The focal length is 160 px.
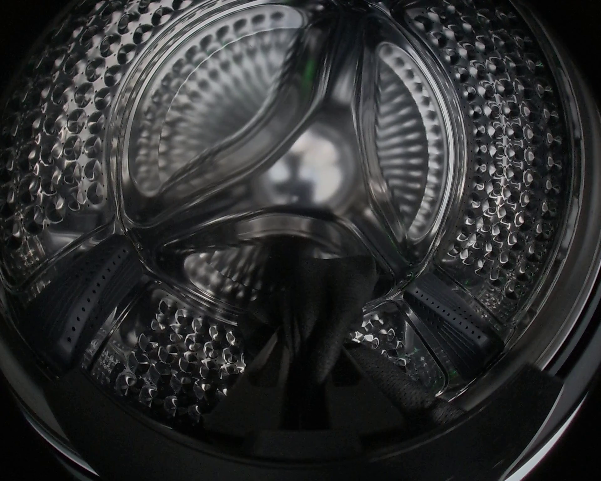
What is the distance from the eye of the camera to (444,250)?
220 mm

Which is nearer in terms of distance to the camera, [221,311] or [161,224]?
[161,224]

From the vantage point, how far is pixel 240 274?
219mm

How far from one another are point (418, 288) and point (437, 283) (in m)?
0.04

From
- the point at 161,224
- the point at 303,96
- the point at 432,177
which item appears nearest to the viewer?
the point at 303,96

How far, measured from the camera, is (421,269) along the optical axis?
24.5 cm

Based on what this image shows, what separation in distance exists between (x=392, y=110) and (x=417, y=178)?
0.10m

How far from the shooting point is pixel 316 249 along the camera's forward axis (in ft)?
0.64

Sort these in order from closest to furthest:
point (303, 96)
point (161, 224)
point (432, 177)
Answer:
1. point (303, 96)
2. point (161, 224)
3. point (432, 177)

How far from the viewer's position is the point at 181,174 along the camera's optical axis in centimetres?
14.2

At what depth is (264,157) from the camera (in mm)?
135

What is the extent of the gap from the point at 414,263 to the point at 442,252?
54 millimetres

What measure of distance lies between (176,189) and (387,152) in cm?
23.9

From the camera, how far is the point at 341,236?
0.623 feet

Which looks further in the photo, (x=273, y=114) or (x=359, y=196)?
(x=359, y=196)

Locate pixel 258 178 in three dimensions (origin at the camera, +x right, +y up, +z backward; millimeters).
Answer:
(-39, 59, -143)

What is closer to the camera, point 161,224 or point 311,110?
point 311,110

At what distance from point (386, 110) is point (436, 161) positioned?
123 mm

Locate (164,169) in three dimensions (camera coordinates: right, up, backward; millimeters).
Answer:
(-150, 79, -138)

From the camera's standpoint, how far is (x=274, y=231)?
17.7 centimetres

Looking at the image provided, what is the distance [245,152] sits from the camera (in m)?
0.13

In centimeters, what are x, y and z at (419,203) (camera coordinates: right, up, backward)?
(18.1, 5.7, -21.0)

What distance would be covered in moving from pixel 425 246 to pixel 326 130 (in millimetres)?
246
